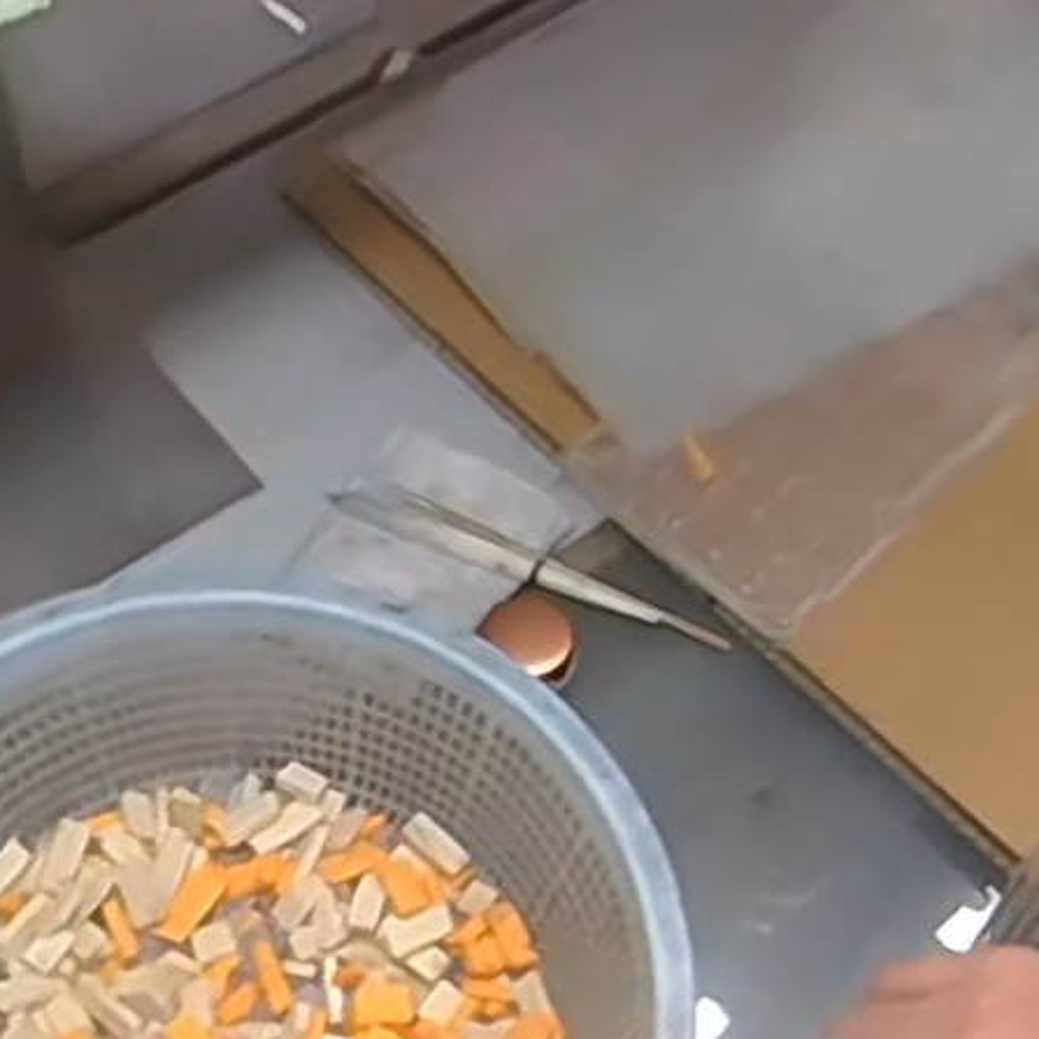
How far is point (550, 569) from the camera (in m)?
0.613
